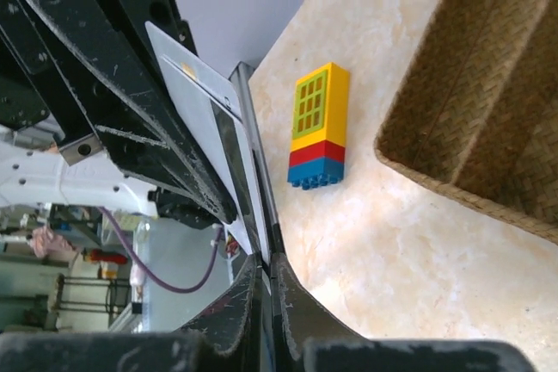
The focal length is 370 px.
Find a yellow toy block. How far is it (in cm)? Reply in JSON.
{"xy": [323, 86], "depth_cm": 42.7}
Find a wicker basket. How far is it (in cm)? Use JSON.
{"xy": [513, 128], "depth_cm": 25.4}
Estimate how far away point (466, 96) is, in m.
0.32
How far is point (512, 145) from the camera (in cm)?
26.1
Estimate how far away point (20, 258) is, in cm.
470.2
